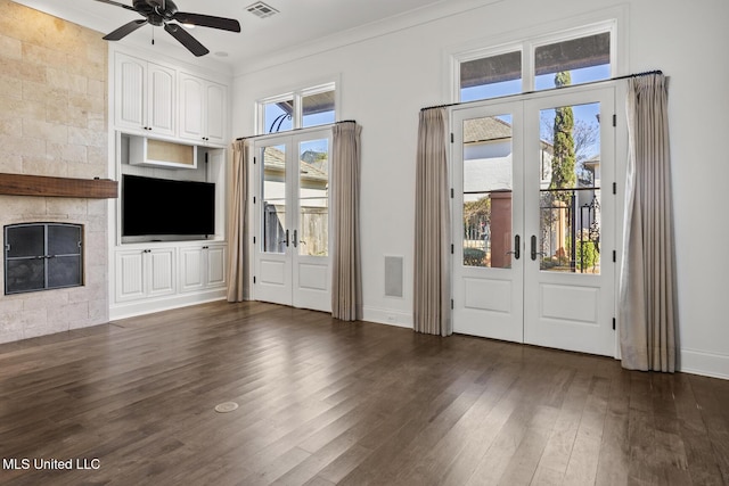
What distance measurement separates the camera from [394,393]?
3.19m

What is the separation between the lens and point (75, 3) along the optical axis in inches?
191

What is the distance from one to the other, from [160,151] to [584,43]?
213 inches

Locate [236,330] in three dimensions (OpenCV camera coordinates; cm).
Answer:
(-149, 102, 504)

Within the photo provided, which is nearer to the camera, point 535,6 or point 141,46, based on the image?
point 535,6

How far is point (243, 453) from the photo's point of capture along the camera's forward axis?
234 cm

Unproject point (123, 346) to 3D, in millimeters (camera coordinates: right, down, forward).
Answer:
(-2430, 1046, 4375)

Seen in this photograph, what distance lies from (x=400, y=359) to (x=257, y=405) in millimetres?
1494

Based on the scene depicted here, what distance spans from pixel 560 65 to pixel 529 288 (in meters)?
2.28

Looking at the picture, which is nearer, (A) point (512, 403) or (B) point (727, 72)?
(A) point (512, 403)

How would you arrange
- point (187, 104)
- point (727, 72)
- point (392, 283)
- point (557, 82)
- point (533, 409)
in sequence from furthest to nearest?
point (187, 104) > point (392, 283) > point (557, 82) > point (727, 72) > point (533, 409)

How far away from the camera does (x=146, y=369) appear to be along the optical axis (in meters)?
3.69

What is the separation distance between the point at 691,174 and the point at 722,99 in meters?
0.64

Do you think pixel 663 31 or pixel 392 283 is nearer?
pixel 663 31

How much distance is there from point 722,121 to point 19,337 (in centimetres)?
706

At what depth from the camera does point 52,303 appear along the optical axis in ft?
16.3

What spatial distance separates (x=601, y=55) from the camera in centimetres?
418

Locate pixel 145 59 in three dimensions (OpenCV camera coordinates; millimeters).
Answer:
(-2944, -2463, 5824)

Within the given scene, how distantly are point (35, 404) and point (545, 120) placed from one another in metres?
4.90

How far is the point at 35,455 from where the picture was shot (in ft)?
7.59

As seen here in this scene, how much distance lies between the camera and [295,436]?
2527mm

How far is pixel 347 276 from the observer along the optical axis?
220 inches

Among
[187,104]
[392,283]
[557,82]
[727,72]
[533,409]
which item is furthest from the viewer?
[187,104]
